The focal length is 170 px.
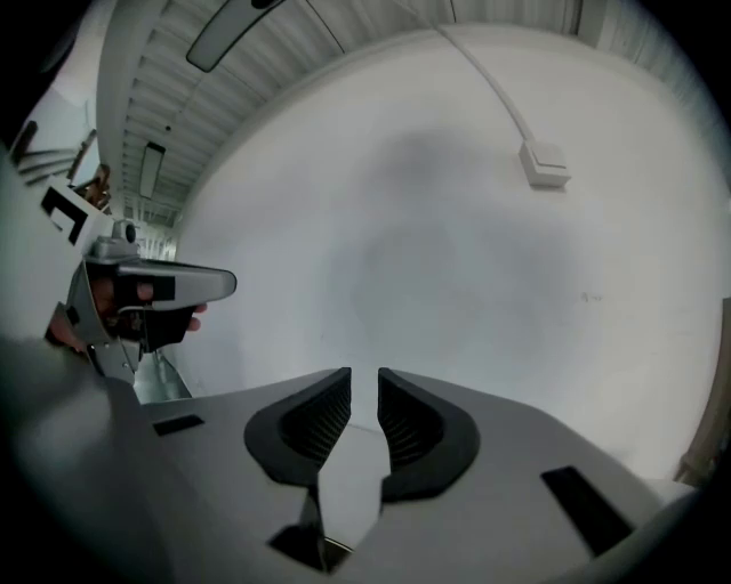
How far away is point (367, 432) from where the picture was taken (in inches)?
13.39

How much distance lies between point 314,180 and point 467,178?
0.416m

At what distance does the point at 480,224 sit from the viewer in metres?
0.284

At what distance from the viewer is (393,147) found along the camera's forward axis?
366 mm

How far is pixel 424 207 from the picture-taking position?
331mm

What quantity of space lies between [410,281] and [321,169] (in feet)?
1.415

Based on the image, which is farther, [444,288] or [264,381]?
[264,381]

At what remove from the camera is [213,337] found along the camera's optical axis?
2.419ft

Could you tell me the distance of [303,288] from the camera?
1.491 ft

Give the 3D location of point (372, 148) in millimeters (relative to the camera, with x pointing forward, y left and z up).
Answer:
(390, -20, 372)

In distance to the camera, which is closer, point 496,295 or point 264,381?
point 496,295

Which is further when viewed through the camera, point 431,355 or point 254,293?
point 254,293

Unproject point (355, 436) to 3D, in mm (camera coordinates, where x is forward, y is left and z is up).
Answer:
(329, 22, -343)

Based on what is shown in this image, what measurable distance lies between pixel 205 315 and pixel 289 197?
889 mm

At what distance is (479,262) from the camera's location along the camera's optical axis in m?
0.284

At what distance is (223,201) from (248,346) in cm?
87.9

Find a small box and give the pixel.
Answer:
[546,164]

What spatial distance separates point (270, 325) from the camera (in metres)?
0.510
